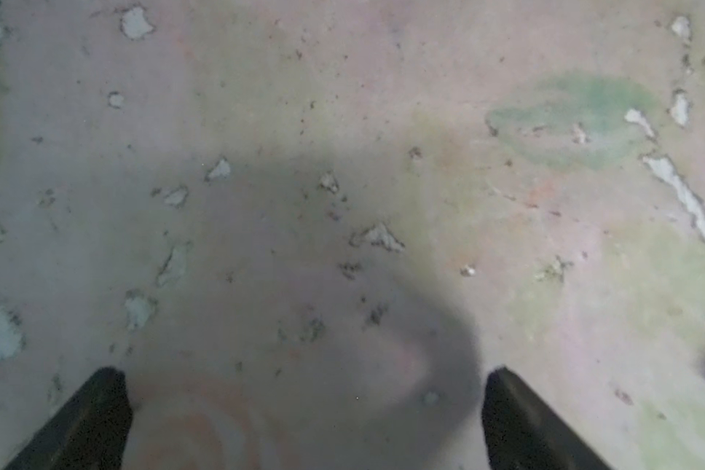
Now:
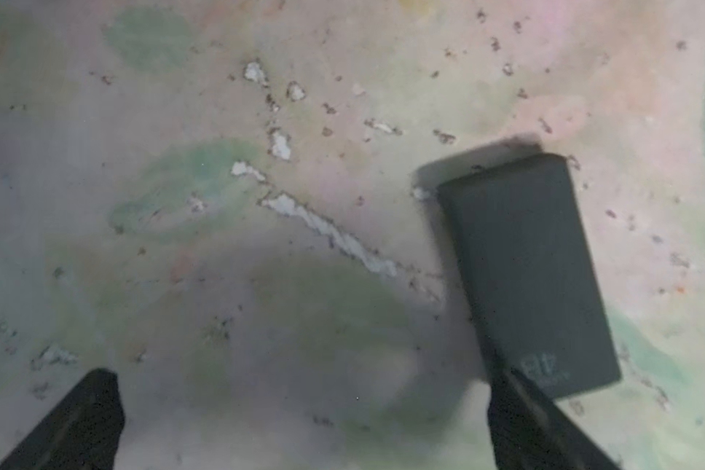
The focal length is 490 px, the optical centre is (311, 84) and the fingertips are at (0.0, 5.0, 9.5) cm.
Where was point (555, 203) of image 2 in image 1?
out of view
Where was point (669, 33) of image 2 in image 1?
out of view
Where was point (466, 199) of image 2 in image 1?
out of view
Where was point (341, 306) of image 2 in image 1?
[680, 288]
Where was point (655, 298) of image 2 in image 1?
out of view
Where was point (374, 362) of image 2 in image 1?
[692, 354]
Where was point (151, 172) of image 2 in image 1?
[547, 86]
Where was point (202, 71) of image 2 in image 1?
[632, 6]
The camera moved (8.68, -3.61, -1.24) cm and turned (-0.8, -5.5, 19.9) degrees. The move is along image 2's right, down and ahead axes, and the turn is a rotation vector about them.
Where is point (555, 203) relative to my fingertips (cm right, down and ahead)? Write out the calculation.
Same point in image 1: out of view, so can't triangulate
Estimated depth ≈ 9.6 cm
Right of the camera = (x - centre x) × depth / focal length = (555 - 311) × 9.6 / 490 = 4.8 cm
Down from the camera = (y - centre y) × depth / focal length = (203 - 84) × 9.6 / 490 = 2.3 cm
From the fingertips = (right, down, depth) - fingertips = (4.8, 2.3, 9.6) - (0.0, 5.0, 9.5) = (4.8, -2.7, 0.1) cm
Would the fingertips close on that exact spot? no
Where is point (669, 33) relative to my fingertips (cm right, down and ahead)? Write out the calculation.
Same point in image 1: out of view, so can't triangulate
Estimated depth ≈ 10.1 cm
Right of the camera = (x - centre x) × depth / focal length = (669 - 311) × 10.1 / 490 = 7.4 cm
Down from the camera = (y - centre y) × depth / focal length = (33 - 84) × 10.1 / 490 = -1.1 cm
From the fingertips = (right, down, depth) - fingertips = (7.4, -1.1, 10.1) - (0.0, 5.0, 9.5) = (7.4, -6.1, 0.6) cm
Would the fingertips close on that exact spot? no
